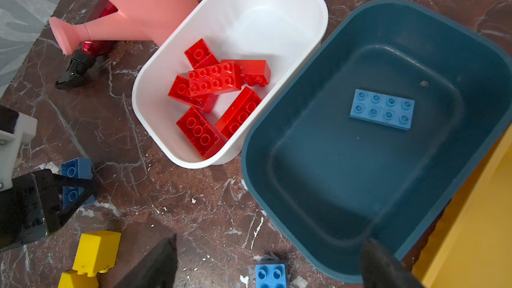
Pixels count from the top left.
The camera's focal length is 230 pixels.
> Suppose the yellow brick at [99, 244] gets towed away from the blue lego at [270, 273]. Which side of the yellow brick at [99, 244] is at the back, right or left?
right
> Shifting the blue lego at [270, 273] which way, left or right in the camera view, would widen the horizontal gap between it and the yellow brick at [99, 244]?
right
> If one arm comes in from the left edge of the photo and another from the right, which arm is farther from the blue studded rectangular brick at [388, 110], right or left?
left
